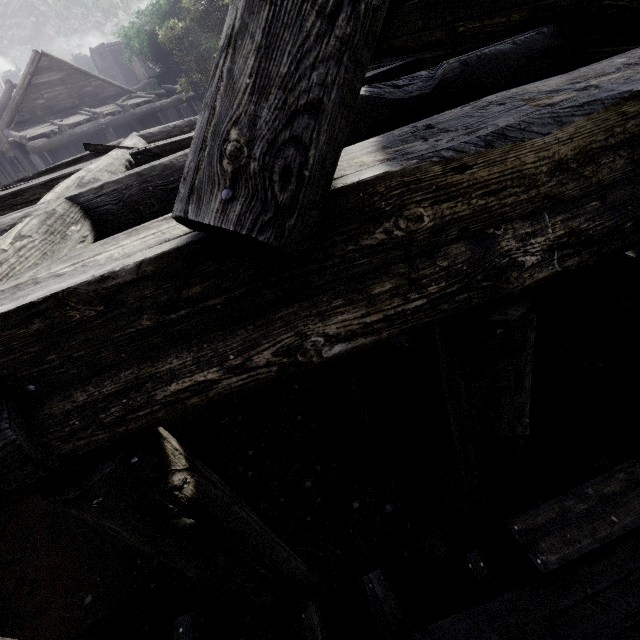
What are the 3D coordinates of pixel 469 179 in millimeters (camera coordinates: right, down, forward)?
(572, -537, 1224)

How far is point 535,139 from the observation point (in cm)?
121

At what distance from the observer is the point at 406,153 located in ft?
3.97

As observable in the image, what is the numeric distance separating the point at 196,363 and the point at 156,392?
21cm

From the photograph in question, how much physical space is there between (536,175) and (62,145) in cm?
2574

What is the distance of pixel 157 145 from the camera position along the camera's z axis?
4145 mm

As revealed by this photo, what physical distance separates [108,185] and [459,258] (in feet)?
8.29

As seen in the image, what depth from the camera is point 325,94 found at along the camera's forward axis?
2.92 ft

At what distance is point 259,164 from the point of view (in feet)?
2.74

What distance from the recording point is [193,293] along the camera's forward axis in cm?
120

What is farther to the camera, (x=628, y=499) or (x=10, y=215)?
(x=628, y=499)

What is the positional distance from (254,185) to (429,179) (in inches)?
27.1

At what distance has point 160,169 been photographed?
241 cm

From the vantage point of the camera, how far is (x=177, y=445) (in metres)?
2.03

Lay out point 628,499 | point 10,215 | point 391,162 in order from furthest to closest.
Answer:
point 628,499 → point 10,215 → point 391,162

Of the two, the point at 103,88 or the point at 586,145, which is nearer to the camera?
the point at 586,145

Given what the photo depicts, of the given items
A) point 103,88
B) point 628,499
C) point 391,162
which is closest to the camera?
point 391,162

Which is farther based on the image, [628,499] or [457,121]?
[628,499]

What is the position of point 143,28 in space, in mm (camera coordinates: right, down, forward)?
(-15728, -25976, 28516)

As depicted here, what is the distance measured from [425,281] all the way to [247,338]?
2.63 feet

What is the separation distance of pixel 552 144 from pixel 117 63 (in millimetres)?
75987

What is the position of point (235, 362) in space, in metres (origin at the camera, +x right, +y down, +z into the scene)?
(-0.36, 0.18, 1.35)

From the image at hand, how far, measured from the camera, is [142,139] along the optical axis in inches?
227
